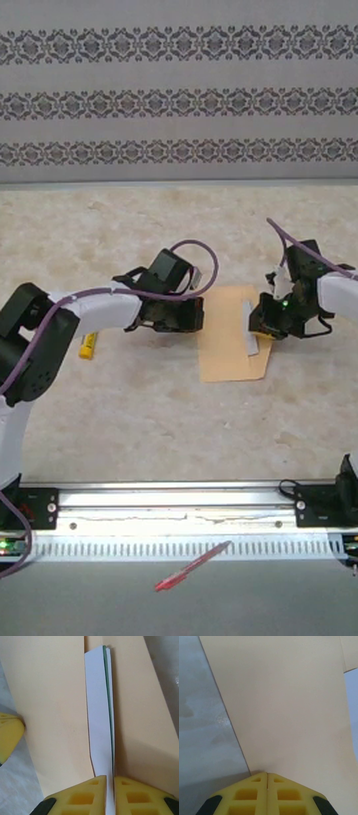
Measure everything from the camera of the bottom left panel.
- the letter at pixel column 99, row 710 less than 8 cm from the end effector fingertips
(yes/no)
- yes
